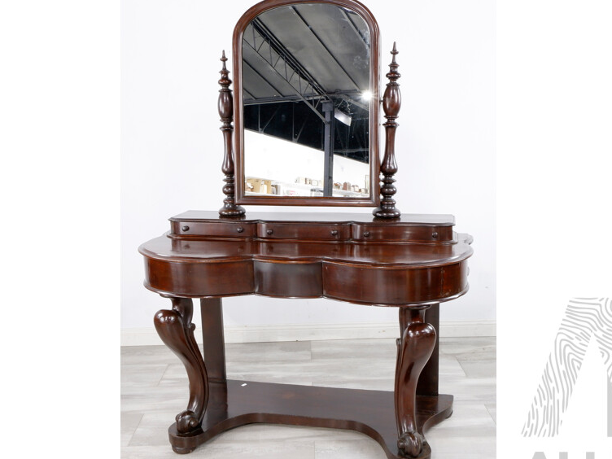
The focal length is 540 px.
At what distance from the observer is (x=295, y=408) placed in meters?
2.29

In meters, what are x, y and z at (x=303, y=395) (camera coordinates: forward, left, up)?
(2.39, 0.01, -0.74)

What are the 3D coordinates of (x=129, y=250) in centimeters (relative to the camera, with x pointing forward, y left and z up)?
(309, 102, -12)

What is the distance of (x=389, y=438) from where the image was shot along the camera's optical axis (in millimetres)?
2040

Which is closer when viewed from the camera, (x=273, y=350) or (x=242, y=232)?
(x=242, y=232)

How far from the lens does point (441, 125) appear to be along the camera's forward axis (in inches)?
116

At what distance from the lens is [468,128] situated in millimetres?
2947

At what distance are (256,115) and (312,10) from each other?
47 centimetres

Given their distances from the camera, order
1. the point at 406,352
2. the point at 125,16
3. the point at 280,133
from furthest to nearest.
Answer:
the point at 125,16
the point at 280,133
the point at 406,352

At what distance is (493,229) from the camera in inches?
121

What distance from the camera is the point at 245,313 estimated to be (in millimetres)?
3192

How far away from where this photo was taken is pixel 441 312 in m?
3.16

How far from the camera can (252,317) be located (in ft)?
10.5

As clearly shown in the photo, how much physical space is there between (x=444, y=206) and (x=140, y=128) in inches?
68.9

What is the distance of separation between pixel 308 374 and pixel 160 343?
3.26ft

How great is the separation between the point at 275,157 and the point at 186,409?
3.58ft

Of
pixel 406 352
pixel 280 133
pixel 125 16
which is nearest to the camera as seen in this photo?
pixel 406 352

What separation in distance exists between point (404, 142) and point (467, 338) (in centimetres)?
122

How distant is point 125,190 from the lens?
3037mm

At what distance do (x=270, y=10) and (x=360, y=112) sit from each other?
551 mm

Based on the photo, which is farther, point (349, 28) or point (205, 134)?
point (205, 134)

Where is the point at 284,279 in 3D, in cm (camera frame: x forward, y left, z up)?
(193, 8, -18)
